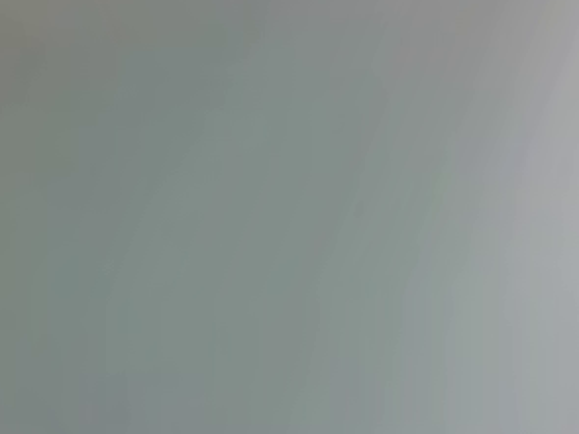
How much farther the spot at column 525, row 36 is than the spot at column 507, row 368 from the camera: ten centimetres.
The 3D distance between the spot at column 199, row 352 and the spot at column 8, row 425 comes to six centimetres.
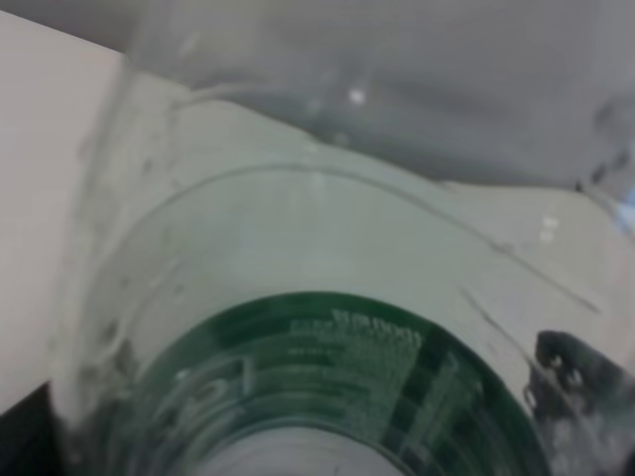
The 3D distance between the spot at column 33, row 99 and the spot at column 76, row 67 comes to three centimetres.
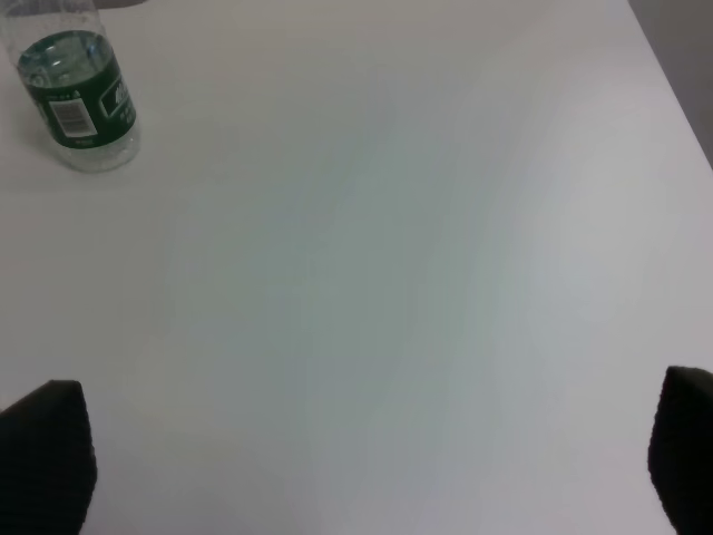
The 3D distance between the spot at column 270, row 297 and the spot at column 26, row 343 comes to thirteen centimetres.
